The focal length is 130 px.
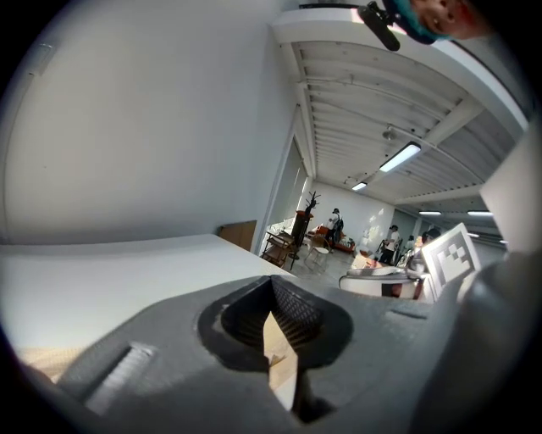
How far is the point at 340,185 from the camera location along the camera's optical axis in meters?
4.802

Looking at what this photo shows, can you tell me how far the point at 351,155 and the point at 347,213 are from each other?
9.256ft

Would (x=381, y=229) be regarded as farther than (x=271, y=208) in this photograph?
Yes

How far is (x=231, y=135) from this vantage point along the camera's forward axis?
0.710 metres

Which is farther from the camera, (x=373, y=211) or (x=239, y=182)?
(x=373, y=211)

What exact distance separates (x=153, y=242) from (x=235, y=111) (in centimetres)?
81.5

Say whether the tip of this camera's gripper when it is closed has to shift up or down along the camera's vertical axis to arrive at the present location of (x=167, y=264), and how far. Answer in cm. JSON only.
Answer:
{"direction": "down", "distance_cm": 8.8}

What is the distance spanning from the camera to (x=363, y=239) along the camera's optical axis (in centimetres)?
465.0

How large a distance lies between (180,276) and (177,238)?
0.774ft

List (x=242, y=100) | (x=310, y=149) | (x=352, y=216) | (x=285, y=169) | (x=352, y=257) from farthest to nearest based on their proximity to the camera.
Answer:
1. (x=352, y=216)
2. (x=352, y=257)
3. (x=310, y=149)
4. (x=285, y=169)
5. (x=242, y=100)

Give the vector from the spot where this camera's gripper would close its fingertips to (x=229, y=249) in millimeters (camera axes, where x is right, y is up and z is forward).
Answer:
(-182, -91, 400)

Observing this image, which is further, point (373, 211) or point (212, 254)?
point (373, 211)

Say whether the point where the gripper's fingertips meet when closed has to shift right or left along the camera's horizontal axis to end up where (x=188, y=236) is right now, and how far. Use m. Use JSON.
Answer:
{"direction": "left", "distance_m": 0.367}

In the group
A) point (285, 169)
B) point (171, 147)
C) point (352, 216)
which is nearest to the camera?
point (171, 147)

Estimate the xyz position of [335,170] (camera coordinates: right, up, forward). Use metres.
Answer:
(2.288, 1.561, 4.112)

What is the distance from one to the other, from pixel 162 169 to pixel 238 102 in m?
0.609

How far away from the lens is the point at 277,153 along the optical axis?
1.405m

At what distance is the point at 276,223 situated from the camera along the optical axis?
2.983m

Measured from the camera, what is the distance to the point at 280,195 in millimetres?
2626

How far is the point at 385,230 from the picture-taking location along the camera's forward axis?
4415 millimetres

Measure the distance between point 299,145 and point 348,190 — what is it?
138.68 inches

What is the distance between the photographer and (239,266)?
1.354ft

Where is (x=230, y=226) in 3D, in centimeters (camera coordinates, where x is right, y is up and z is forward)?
(-31.6, -9.3, 98.0)

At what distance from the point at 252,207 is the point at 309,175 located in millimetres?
4233

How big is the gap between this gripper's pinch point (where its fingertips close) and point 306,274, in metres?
2.877

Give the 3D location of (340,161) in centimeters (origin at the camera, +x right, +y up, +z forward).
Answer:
(200.5, 153.6, 325.6)

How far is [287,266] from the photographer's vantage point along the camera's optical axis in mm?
2704
